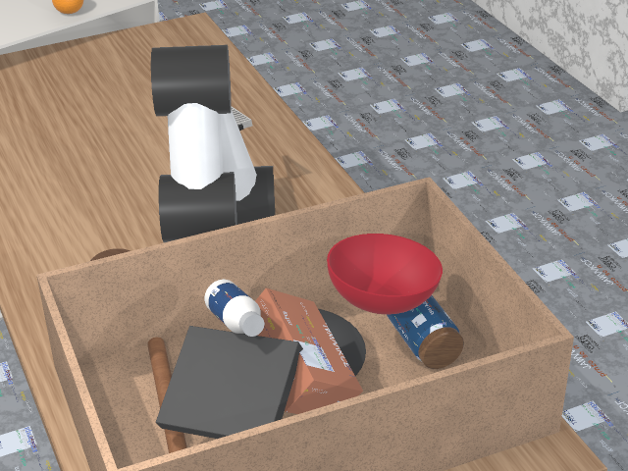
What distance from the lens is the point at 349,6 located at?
13.313 feet

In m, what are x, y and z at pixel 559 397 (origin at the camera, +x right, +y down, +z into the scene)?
(0.323, 0.213, 1.543)

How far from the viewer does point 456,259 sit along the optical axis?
68.39 inches

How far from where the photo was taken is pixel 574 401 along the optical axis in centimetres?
249.2

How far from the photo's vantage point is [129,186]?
2.080m

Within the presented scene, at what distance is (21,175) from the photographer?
6.940 feet

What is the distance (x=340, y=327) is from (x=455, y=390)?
0.317 metres

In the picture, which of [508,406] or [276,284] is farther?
[276,284]

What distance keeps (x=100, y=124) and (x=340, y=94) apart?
1414 millimetres

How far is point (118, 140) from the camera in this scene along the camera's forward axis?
2205 millimetres

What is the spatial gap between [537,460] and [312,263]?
45.2 centimetres

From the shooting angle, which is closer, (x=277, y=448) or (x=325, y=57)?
(x=277, y=448)

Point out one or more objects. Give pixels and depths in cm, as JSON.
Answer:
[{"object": "box", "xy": [228, 383], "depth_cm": 152.1}]

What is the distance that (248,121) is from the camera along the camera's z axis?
6.587 feet

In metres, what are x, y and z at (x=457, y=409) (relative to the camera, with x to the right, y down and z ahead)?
(0.180, 0.218, 1.475)

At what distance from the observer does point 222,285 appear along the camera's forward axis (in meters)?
1.590

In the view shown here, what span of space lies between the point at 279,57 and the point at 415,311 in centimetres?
220.5

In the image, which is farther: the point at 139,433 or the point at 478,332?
the point at 478,332
